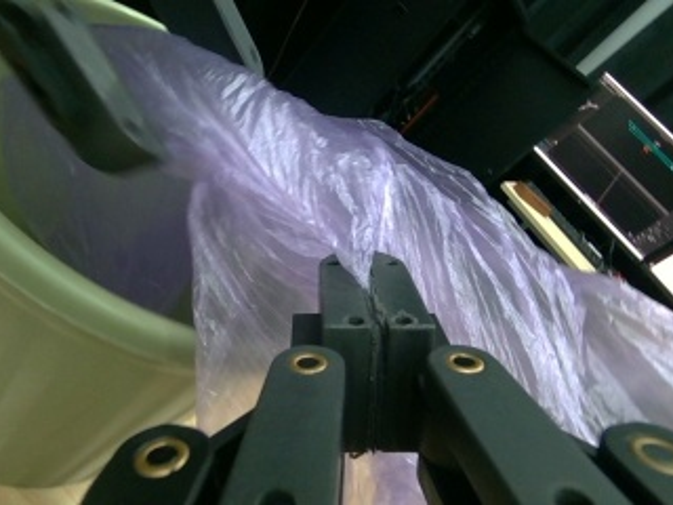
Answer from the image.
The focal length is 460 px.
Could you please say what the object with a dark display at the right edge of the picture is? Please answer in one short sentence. It looks like a screen or monitor.
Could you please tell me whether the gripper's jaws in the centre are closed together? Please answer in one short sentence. Yes, the jaws are closed together.
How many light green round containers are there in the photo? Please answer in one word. One
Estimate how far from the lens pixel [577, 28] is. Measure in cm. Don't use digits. One hundred eighty centimetres.
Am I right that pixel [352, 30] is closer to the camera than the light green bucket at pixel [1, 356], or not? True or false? False.
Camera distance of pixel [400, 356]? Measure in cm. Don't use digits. Eight centimetres.
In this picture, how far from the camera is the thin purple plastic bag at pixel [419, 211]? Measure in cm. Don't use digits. Thirteen centimetres.
